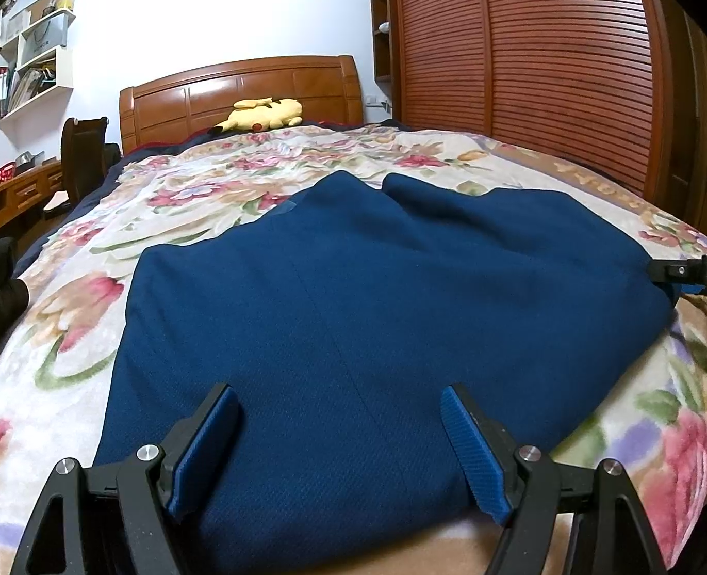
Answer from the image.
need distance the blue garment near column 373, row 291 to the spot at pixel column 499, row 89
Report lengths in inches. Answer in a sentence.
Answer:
The vector from the blue garment near column 373, row 291 to the spot at pixel column 499, row 89 has a length of 42.0 inches.
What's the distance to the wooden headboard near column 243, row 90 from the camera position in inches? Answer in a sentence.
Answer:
In camera coordinates, the wooden headboard near column 243, row 90 has a depth of 53.5 inches.
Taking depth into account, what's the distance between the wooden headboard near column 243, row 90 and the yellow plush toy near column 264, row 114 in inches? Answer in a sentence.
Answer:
The straight-line distance between the wooden headboard near column 243, row 90 and the yellow plush toy near column 264, row 114 is 11.4 inches.
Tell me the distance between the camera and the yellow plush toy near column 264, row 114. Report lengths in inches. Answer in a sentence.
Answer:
The depth of the yellow plush toy near column 264, row 114 is 50.2 inches.
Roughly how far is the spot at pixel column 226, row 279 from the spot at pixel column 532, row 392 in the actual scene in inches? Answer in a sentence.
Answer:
The spot at pixel column 532, row 392 lies at a distance from the spot at pixel column 226, row 279 of about 7.3 inches.
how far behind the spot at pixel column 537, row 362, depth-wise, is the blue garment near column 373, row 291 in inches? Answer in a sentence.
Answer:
Subtracting the depth of the spot at pixel column 537, row 362 from that of the blue garment near column 373, row 291 gives 1.9 inches.
